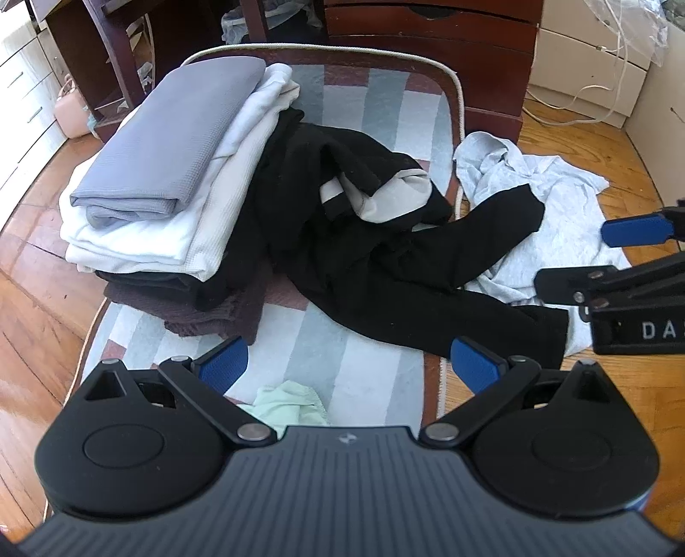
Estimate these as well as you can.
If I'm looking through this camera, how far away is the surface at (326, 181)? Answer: about 16.9 inches
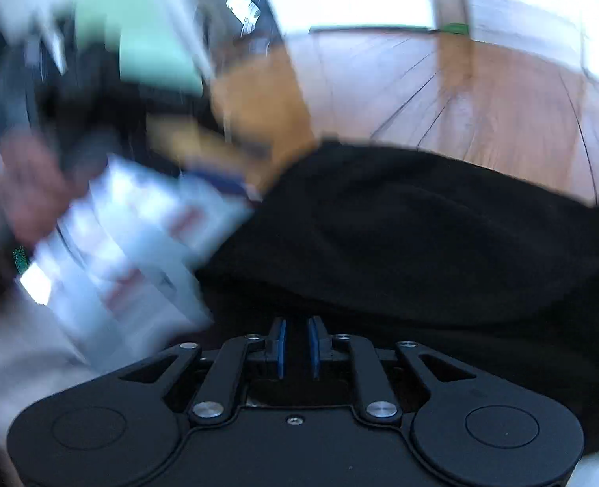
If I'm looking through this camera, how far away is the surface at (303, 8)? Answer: about 46.3 inches
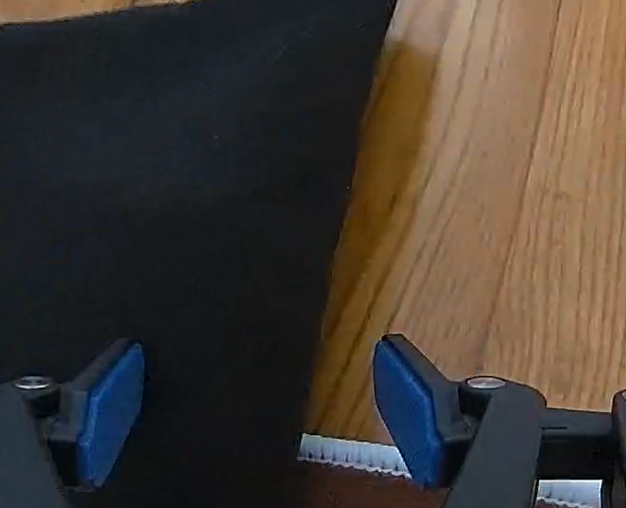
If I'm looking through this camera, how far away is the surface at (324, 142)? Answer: about 7.7 inches
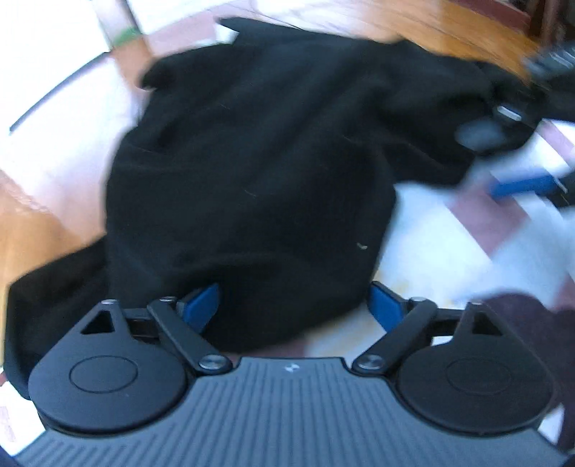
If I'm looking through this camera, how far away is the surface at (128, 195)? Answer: about 7.7 inches
